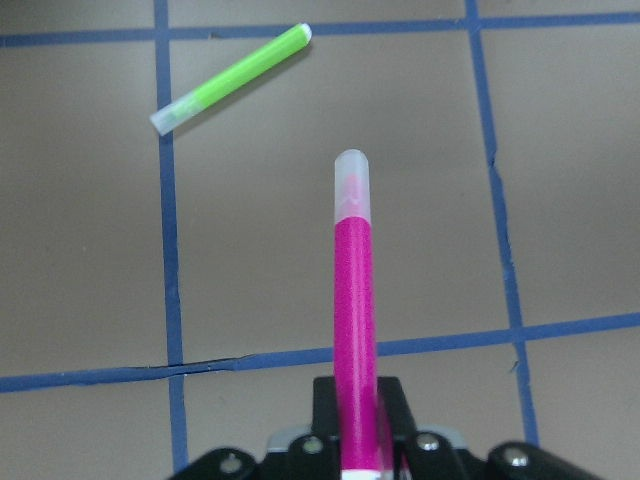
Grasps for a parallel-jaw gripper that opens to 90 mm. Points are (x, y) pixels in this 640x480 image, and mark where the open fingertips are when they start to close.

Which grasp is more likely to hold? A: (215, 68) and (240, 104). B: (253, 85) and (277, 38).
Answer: A

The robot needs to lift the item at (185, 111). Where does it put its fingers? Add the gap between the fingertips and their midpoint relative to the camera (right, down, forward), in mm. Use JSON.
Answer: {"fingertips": [[220, 62], [249, 101]], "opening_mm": 37, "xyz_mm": [-64, -116, 341]}

